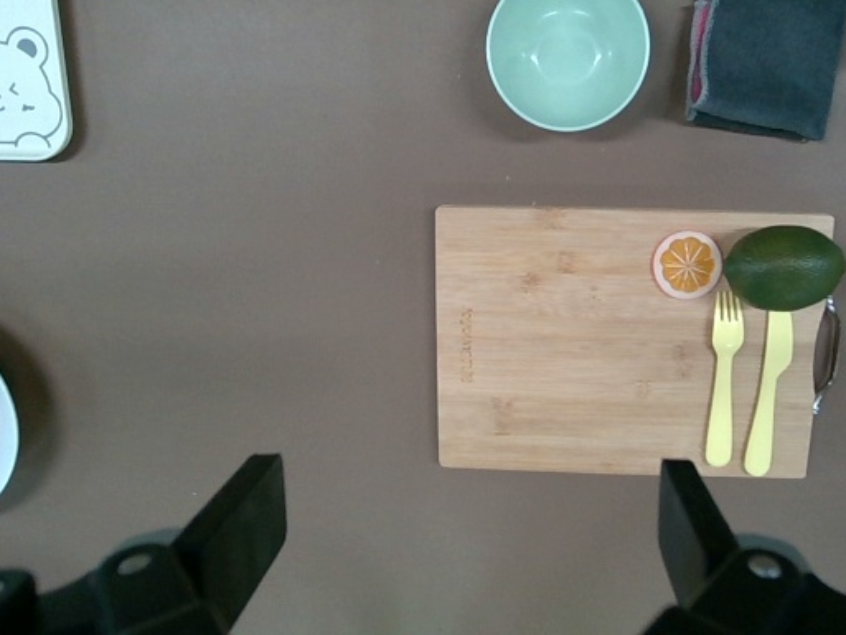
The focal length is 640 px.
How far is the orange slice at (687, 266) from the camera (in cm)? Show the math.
True span ≈ 5.6 cm
Opposite edges: (687, 231), (687, 297)
Apparent span = 297 - 231 = 66 px
Depth = focal length * true span / apparent span = 640 * 5.6 / 66 = 54.3 cm
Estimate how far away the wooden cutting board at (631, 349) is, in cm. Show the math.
True span ≈ 24.1 cm
Opposite edges: (629, 472), (635, 210)
Apparent span = sqrt((635 - 629)^2 + (472 - 210)^2) = 262 px
Depth = focal length * true span / apparent span = 640 * 24.1 / 262 = 58.9 cm
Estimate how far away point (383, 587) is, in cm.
62.3
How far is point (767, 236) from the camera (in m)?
0.488
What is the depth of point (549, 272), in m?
0.546
